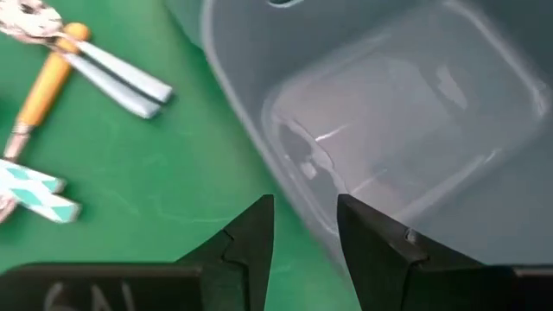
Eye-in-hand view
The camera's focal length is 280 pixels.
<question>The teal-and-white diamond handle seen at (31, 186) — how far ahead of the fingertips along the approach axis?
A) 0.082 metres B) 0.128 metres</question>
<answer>A)</answer>
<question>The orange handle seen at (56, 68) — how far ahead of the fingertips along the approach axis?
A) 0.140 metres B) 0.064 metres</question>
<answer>A)</answer>
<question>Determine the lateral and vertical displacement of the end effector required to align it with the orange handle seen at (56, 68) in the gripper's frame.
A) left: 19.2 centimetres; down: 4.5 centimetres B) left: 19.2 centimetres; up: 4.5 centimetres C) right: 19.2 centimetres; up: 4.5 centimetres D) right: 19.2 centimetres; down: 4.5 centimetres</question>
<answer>B)</answer>
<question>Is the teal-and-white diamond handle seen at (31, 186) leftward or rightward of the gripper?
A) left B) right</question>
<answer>A)</answer>
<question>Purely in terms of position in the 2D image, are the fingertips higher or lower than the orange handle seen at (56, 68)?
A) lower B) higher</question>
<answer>A)</answer>
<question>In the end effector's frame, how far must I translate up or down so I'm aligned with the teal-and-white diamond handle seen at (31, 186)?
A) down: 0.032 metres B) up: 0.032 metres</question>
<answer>A)</answer>
